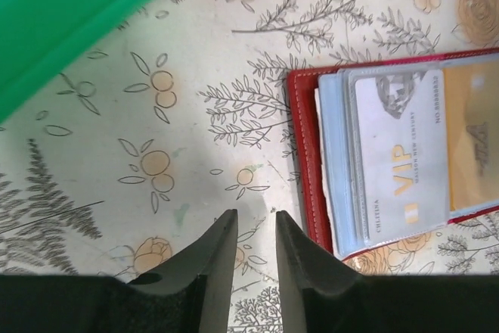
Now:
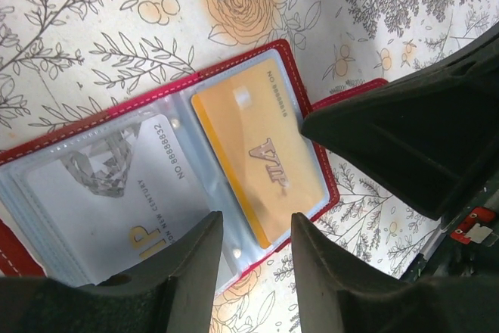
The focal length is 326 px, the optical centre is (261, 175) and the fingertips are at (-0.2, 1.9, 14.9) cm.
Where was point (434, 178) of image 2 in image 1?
out of view
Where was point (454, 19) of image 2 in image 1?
out of view
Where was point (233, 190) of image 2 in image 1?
[447, 151]
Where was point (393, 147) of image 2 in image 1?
out of view
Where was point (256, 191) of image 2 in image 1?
[460, 161]
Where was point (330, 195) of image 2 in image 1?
out of view
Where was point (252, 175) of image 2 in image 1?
[462, 147]
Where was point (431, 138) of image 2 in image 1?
out of view
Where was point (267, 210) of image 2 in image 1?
[463, 181]
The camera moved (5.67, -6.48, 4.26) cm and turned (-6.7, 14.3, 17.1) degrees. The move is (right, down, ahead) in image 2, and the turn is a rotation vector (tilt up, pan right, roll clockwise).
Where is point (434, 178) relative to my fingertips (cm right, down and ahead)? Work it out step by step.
Same point in image 1: out of view, so can't triangulate
Depth by eye ≈ 15.0 cm
Right of the camera = (x − centre x) × depth / focal length = (434 − 261) × 15.0 / 326 = 8.0 cm
Down from the camera = (y − centre y) × depth / focal length = (178 − 175) × 15.0 / 326 = 0.1 cm
Offset = (right, down, depth) − fingertips = (8.0, 0.1, 15.0) − (-0.2, 1.9, 14.9) = (8.2, -1.8, 0.1) cm
Between the fingers? no
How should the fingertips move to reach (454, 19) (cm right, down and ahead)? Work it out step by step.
Same point in image 1: out of view, so can't triangulate
Depth by eye ≈ 27.8 cm
Right of the camera ≈ 16.7 cm
Down from the camera ≈ -13.5 cm
Offset = (right, down, depth) − fingertips = (16.7, -13.5, 27.8) − (-0.2, 1.9, 14.9) = (16.9, -15.4, 12.9) cm
Between the fingers? no
